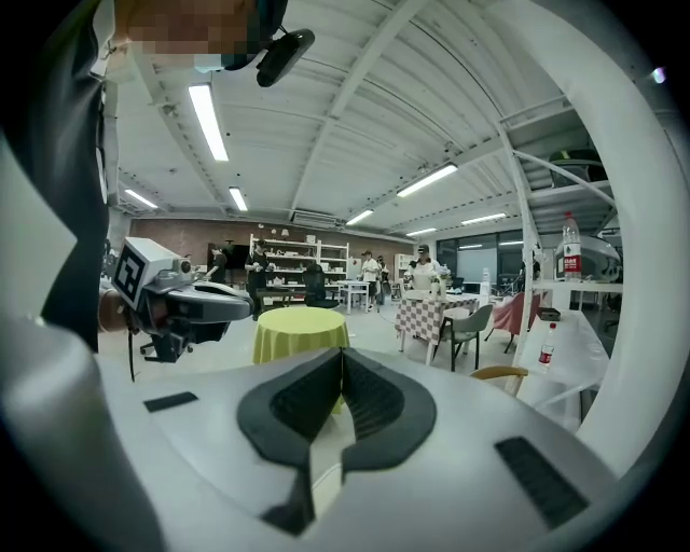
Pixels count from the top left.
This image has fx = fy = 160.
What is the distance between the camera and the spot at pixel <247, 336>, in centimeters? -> approx. 217.7 cm
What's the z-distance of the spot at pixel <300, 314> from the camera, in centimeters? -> approx. 120.3 cm
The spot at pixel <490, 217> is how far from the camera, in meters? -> approx. 3.114 m
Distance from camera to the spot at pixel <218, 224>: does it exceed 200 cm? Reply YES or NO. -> YES
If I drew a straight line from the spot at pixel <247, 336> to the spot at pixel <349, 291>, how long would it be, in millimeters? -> approx. 2434 mm
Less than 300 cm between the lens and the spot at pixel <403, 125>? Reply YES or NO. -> YES
